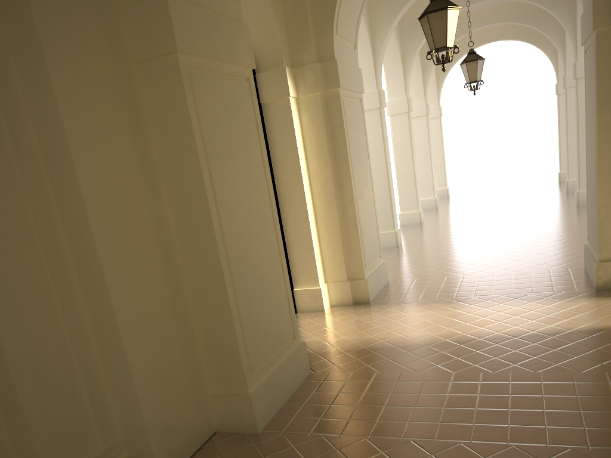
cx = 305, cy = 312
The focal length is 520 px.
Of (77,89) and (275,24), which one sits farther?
(275,24)

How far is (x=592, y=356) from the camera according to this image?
5.70 m

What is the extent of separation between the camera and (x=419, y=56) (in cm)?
1906

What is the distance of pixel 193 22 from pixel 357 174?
192 inches

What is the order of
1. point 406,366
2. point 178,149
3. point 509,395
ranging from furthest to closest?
point 406,366, point 509,395, point 178,149

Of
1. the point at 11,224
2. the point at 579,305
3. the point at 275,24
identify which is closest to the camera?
the point at 11,224

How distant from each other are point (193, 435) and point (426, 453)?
2.21 m

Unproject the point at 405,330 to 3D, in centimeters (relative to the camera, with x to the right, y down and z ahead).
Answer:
(144, 26, 752)

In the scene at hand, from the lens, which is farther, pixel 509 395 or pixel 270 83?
pixel 270 83

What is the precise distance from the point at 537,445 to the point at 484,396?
988 millimetres

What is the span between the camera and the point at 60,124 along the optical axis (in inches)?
150

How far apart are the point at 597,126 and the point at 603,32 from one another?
117cm

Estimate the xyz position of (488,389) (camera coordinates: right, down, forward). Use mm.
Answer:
(1883, 791, 5379)

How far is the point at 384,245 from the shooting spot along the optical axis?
14.2 metres

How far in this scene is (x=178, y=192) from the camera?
479 cm

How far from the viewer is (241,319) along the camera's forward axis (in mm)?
5152

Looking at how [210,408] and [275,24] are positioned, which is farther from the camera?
[275,24]

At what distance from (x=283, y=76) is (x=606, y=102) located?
4.64m

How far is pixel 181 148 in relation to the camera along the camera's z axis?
15.2 feet

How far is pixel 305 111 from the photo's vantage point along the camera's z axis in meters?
8.54

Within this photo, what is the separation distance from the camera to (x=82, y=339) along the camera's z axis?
4261 mm

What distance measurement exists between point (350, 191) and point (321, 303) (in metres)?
1.97

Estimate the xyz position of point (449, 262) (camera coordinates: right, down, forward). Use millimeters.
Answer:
(3086, -1068, 11238)
